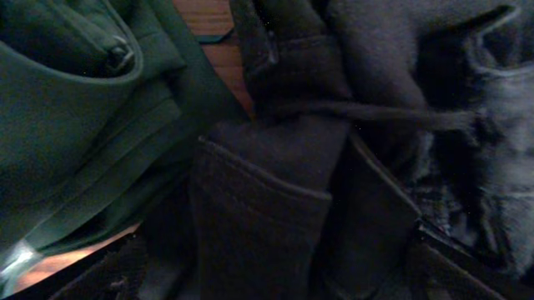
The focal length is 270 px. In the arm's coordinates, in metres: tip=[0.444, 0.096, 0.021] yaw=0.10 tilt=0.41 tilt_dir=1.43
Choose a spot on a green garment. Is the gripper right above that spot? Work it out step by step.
Green garment: pixel (113, 92)
Where the gripper would land: (266, 246)
Error right in the image ≈ -0.037 m
Error up in the image ≈ 0.048 m
Image right, in the arm's axes = (cos(yaw), sin(yaw)) = (cos(0.10), sin(0.10)) = (0.995, 0.100)
Image up, in the arm's axes = (-sin(yaw), cos(yaw)) = (-0.100, 0.995)
Move = error right * image right + error up * image up = -0.037 * (0.995, 0.100) + 0.048 * (-0.100, 0.995) = (-0.042, 0.044) m
New position = tip + move = (0.444, 0.096) + (-0.042, 0.044) = (0.402, 0.140) m
Distance to move = sqrt((-0.042)^2 + 0.044^2) = 0.061 m
Lined up (within 0.02 m)? 0.061 >= 0.02, so no
